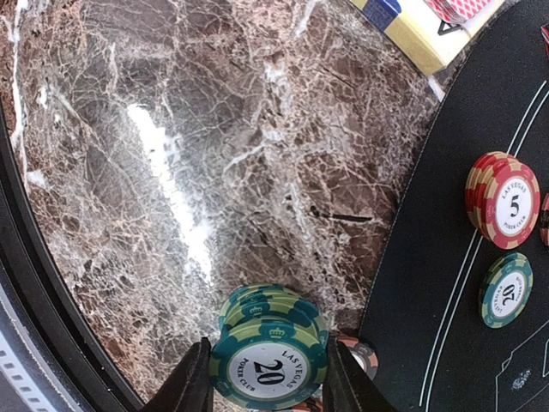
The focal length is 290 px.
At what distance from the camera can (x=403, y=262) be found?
0.389 ft

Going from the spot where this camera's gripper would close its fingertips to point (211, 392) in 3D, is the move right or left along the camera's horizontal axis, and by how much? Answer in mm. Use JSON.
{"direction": "left", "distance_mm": 20}

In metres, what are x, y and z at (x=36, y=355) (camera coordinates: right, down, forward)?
(-0.149, 0.097, 0.133)

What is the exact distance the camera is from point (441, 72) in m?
0.107

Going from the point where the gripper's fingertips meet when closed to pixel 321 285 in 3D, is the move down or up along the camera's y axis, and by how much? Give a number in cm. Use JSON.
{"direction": "up", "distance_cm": 1.8}

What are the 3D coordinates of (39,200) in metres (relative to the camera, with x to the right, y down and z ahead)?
(-0.116, -0.003, 0.120)

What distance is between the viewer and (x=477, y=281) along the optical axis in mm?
119

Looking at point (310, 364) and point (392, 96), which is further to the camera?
point (392, 96)

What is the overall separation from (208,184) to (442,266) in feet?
0.366

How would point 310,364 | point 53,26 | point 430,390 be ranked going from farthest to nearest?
point 430,390
point 53,26
point 310,364

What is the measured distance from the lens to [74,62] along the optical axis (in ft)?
0.357

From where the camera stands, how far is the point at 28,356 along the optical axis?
5.19 inches

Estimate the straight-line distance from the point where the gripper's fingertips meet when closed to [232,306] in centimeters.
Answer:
2.9

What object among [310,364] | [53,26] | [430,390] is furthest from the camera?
[430,390]

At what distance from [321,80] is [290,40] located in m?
0.021

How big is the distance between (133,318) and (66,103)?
0.358ft

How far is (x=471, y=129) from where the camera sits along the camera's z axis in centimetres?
10.8

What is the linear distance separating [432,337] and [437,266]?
4.1cm

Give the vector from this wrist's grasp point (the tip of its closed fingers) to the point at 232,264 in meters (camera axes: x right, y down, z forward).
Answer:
(-0.015, -0.027, 0.028)

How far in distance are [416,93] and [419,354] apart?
5.05 inches

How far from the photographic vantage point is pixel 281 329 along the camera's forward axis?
8.4 cm

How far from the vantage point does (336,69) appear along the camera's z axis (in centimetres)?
10.9

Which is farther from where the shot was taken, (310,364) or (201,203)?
(201,203)

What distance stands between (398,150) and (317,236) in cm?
5.0

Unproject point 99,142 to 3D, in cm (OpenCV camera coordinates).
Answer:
(-7.4, -2.8, 11.5)

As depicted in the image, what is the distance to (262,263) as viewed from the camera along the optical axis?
0.399 ft

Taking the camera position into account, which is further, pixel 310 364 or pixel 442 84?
pixel 442 84
